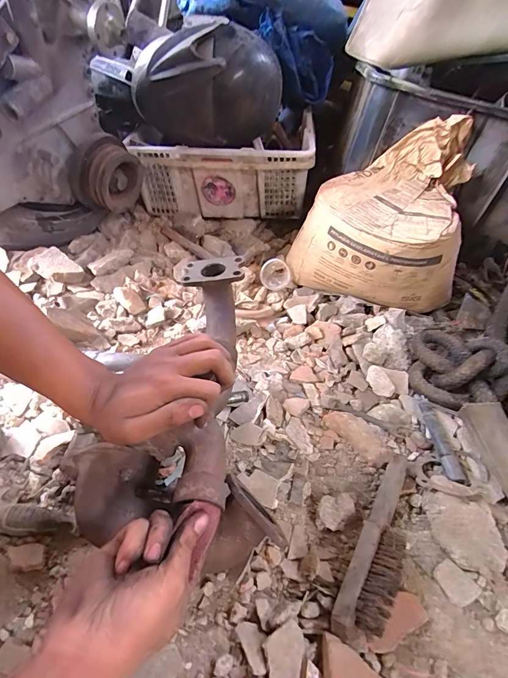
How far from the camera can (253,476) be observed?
0.489m

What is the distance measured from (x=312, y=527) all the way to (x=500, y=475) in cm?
26.7

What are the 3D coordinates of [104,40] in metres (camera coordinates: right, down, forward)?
(-0.234, -0.465, 0.559)

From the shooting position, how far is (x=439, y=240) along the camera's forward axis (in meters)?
0.628

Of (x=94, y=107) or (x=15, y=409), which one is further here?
(x=94, y=107)

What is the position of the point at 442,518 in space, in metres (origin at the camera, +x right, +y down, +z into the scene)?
(0.229, 0.219, 0.437)

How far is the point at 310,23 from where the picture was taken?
2.516 ft

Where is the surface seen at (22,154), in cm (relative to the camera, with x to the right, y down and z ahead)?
(-42.1, -33.6, 65.3)

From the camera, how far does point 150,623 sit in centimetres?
24.3

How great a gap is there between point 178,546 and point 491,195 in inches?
37.51

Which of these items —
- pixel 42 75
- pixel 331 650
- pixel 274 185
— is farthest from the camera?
pixel 274 185

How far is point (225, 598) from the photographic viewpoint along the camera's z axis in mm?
383

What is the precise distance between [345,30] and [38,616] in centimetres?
113.4

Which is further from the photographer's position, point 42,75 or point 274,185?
point 274,185

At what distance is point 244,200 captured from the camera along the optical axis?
0.954 m

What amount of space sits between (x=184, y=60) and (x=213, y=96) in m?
0.083

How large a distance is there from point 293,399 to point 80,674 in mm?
423

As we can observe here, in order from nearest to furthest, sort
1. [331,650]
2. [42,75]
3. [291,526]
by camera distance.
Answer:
[331,650] → [291,526] → [42,75]

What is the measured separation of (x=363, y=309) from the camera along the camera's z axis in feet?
2.528

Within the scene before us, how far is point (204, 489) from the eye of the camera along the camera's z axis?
337 mm

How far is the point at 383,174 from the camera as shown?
78.9 centimetres

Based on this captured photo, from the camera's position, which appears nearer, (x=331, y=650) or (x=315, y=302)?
(x=331, y=650)

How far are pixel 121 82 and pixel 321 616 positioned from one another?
104.8 cm
